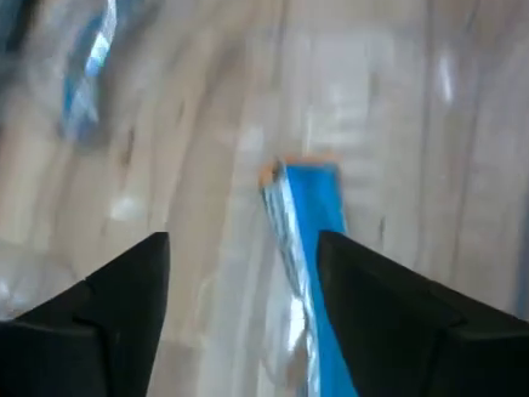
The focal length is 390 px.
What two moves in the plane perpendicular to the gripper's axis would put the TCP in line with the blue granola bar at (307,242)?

right 0.036 m and down 0.037 m

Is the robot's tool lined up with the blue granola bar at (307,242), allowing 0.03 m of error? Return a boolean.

false

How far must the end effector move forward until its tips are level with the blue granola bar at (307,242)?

around 0.072 m

